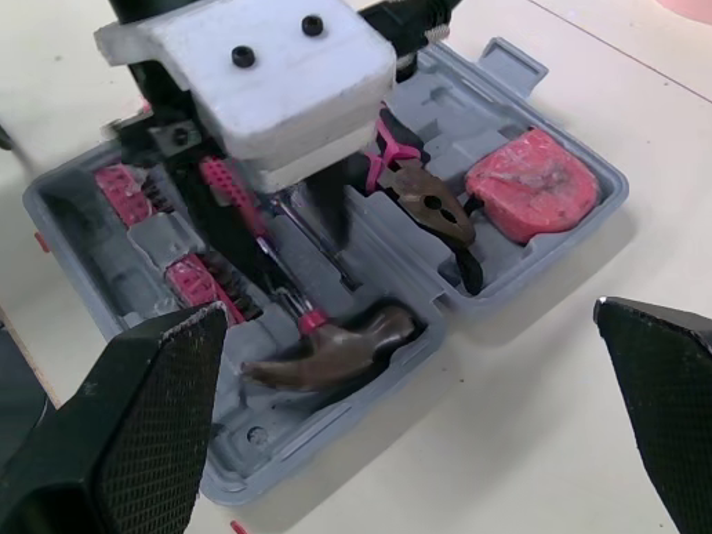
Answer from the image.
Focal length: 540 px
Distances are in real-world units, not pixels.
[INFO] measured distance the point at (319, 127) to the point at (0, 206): 0.244 m
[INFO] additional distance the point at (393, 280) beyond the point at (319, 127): 0.114 m
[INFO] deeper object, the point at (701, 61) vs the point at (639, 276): The point at (701, 61)
